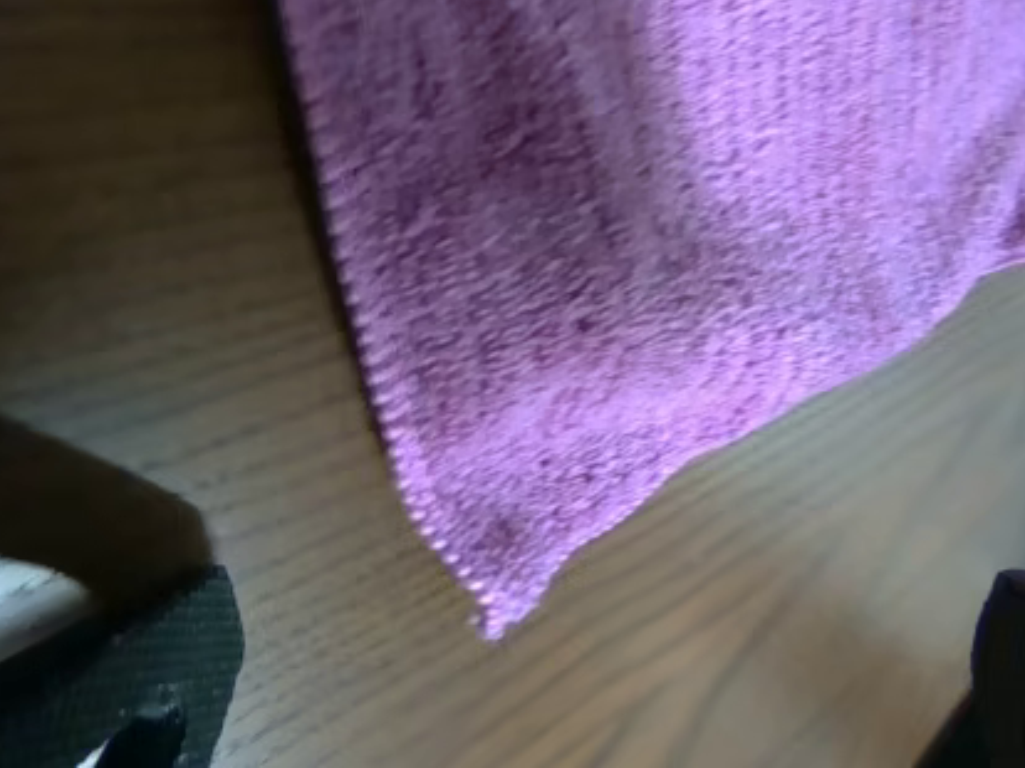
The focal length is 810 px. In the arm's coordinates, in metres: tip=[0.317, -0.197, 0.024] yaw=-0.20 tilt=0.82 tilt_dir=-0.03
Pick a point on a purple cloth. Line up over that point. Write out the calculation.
Purple cloth: at (711, 107)
Spot straight below the gripper: (436, 507)
Gap right in the image ≈ 0.060 m
Gap up in the image ≈ 0.053 m
Image right, in the arm's axes = (cos(yaw), sin(yaw)) = (cos(-0.20), sin(-0.20)) = (0.980, -0.199)
Image up, in the arm's axes = (-sin(yaw), cos(yaw)) = (0.199, 0.980)
Move = gap right * image right + gap up * image up = 0.060 * (0.980, -0.199) + 0.053 * (0.199, 0.980) = (0.069, 0.040) m
New position = tip + move = (0.317, -0.197) + (0.069, 0.040) = (0.386, -0.157) m
Length of the move = sqrt(0.069^2 + 0.040^2) = 0.080 m
Lined up already (within 0.02 m)? 0.080 >= 0.02, so no
